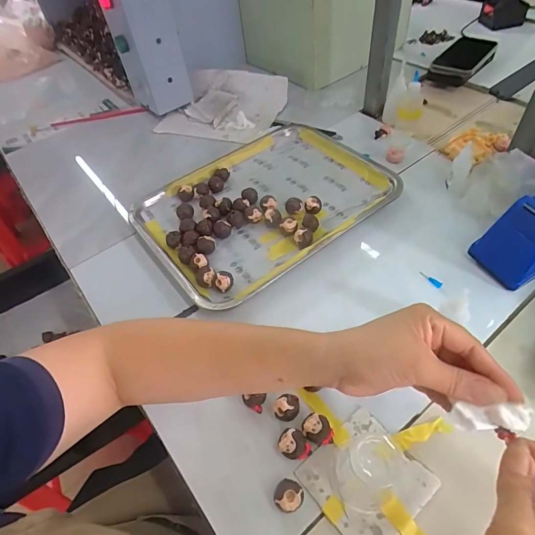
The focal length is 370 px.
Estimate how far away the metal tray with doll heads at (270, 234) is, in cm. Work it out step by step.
Endpoints: (166, 269), (347, 146)
Actual span ≈ 32.8 cm
Span in the image = √((347 - 166)² + (269 - 146)²) = 219 px
Depth = focal length · actual span / span in the image = 370 · 32.8 / 219 = 55.4 cm
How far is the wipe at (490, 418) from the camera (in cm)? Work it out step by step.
Endpoints: (448, 416), (531, 417)
Actual span ≈ 5.5 cm
Span in the image = √((531 - 448)² + (417 - 416)²) = 83 px
Depth = focal length · actual span / span in the image = 370 · 5.5 / 83 = 24.5 cm
